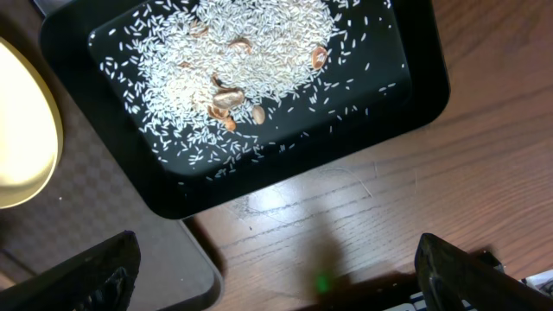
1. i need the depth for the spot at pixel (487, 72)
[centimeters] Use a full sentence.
The spot at pixel (487, 72) is at a depth of 24.6 centimetres.
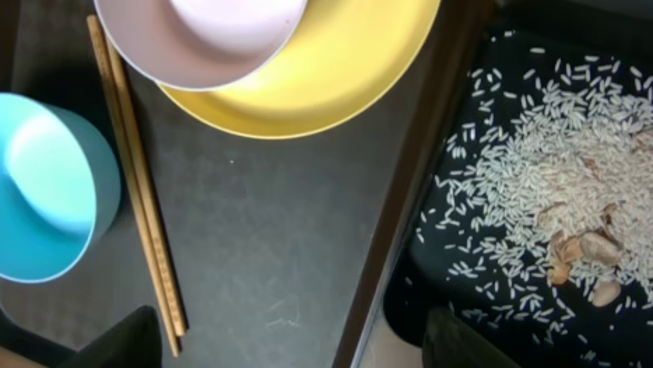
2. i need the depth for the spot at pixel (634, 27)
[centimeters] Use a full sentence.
The spot at pixel (634, 27) is at a depth of 23.8 centimetres.
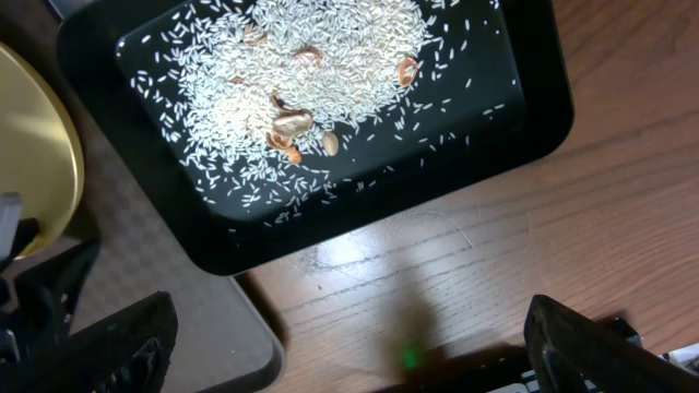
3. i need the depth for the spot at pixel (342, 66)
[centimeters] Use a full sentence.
The spot at pixel (342, 66) is at a depth of 23.8 centimetres.
